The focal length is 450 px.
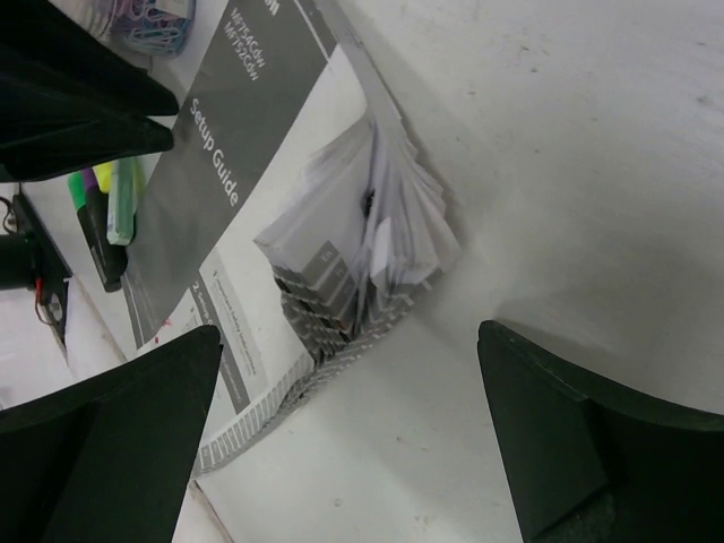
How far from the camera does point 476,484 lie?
16.4 centimetres

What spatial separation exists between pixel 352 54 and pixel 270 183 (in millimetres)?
67

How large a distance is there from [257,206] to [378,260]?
0.106 metres

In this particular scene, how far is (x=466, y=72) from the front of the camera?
0.149 meters

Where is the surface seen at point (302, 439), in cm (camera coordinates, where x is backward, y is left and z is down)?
(-23.0, 3.2, 8.5)

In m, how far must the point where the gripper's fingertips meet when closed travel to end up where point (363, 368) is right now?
0.051

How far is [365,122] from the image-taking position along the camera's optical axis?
0.145 meters

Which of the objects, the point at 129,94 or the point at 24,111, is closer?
the point at 24,111

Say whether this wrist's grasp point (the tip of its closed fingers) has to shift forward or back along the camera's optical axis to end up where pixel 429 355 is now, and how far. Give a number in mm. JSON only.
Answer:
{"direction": "forward", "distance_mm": 23}

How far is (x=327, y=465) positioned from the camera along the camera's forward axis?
0.220 metres

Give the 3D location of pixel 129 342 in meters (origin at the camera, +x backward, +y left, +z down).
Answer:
(-0.371, 0.196, 0.056)

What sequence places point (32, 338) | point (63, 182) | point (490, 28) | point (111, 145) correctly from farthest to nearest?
point (32, 338) > point (63, 182) > point (111, 145) > point (490, 28)

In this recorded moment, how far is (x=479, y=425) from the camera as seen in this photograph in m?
0.161

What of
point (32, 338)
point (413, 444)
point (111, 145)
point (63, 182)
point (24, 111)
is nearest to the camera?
point (413, 444)

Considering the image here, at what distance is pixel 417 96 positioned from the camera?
0.162 metres

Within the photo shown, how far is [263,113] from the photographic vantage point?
20.3 centimetres

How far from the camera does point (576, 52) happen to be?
126 mm

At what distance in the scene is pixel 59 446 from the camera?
71 mm

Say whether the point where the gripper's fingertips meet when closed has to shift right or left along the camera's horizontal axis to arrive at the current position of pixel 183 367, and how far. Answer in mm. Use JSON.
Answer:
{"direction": "left", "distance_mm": 43}

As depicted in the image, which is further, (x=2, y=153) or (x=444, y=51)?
(x=2, y=153)

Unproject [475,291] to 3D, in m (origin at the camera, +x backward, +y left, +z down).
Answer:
(-0.156, -0.039, 0.006)

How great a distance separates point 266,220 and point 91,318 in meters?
0.308

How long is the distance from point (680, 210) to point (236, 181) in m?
0.184

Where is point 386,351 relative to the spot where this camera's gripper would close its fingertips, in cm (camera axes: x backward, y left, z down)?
(-3.7, -1.4, 1.3)

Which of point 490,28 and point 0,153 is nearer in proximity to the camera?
point 490,28

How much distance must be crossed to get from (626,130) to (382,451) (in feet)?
0.496

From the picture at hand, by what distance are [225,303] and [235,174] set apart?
68mm
